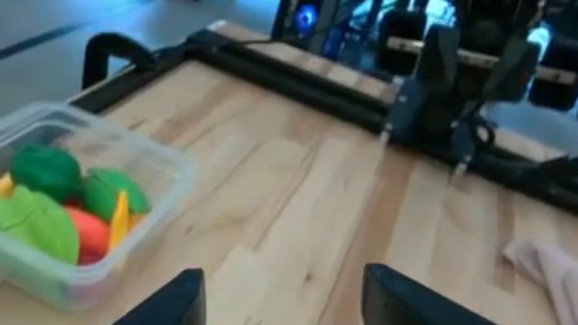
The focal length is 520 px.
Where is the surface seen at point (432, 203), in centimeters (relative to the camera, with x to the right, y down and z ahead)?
(16.9, 5.0, 64.3)

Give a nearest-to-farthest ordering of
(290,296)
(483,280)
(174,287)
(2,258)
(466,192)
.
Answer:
(174,287)
(2,258)
(290,296)
(483,280)
(466,192)

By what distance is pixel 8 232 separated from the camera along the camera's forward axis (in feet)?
1.108

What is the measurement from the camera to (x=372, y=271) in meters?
0.106

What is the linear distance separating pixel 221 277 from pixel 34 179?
0.175 metres

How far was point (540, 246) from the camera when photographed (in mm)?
586

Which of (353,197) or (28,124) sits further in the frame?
(353,197)

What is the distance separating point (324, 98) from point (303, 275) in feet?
1.160

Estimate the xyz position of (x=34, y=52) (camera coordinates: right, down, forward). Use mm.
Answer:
(-1227, -533, 2434)

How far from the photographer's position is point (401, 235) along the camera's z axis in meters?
0.572

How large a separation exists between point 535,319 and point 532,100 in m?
0.213

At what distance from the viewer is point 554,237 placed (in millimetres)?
658

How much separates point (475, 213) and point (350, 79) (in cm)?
32.7

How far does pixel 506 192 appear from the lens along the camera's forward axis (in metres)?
0.719

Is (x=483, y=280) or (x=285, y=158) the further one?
(x=285, y=158)

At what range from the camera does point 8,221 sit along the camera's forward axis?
34.3 centimetres

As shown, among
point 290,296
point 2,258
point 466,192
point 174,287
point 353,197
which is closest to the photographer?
point 174,287

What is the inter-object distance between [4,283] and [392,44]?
0.414 m

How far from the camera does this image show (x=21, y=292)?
372mm

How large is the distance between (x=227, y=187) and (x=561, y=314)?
1.154 ft

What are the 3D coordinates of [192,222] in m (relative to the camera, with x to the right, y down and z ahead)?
(-0.093, 0.058, 0.493)

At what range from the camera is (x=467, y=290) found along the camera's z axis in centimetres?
52.6
